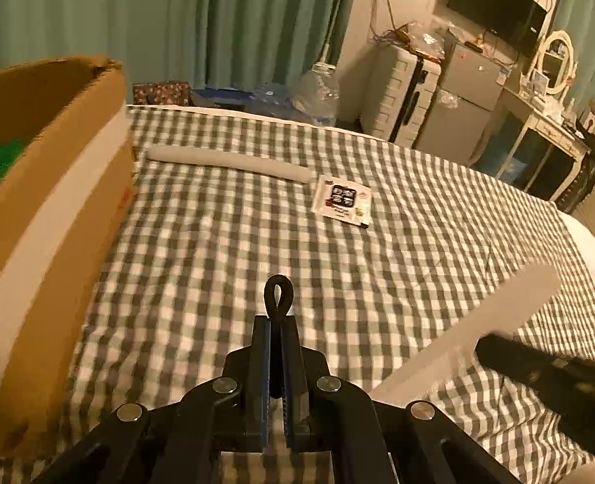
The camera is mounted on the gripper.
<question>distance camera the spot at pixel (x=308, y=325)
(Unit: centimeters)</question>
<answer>22.1 centimeters.</answer>
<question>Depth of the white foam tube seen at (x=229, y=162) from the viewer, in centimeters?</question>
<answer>31.8 centimeters.</answer>
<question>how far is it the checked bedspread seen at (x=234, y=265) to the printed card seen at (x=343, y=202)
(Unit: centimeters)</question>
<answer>14.0 centimeters.</answer>
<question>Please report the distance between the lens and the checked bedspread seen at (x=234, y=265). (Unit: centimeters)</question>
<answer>24.0 centimeters.</answer>
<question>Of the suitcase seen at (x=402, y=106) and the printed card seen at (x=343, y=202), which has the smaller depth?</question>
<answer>The printed card.</answer>
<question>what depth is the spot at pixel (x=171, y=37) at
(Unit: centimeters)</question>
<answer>123.4 centimeters.</answer>
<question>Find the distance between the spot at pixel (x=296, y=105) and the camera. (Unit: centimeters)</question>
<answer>136.4 centimeters.</answer>
